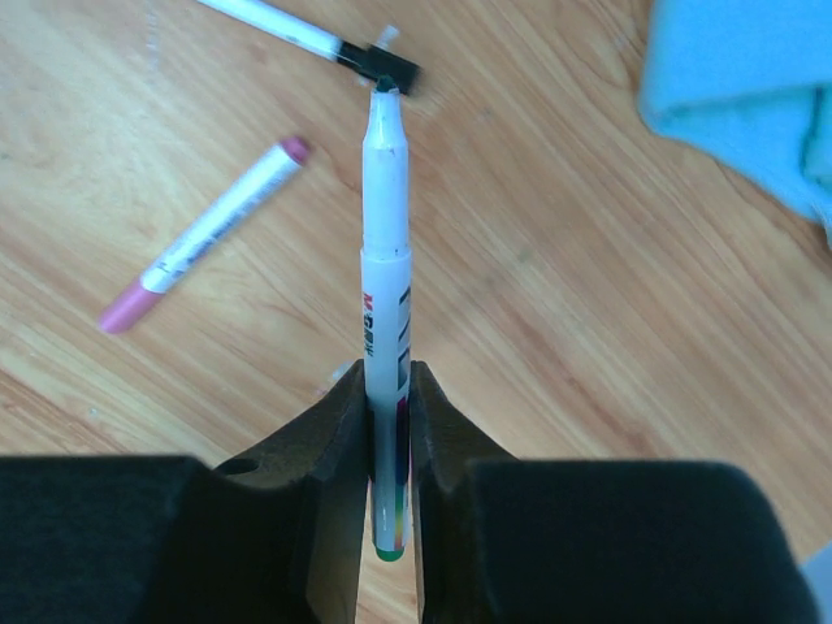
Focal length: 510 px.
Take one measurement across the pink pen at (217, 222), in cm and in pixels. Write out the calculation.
Real size ~ 12.3 cm
Edge pixels: (104, 330), (303, 141)
Size in pixels = sqrt((303 - 104)**2 + (330 - 141)**2) = 274 px
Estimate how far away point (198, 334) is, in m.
0.240
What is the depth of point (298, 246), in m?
0.229
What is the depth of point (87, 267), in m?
0.227
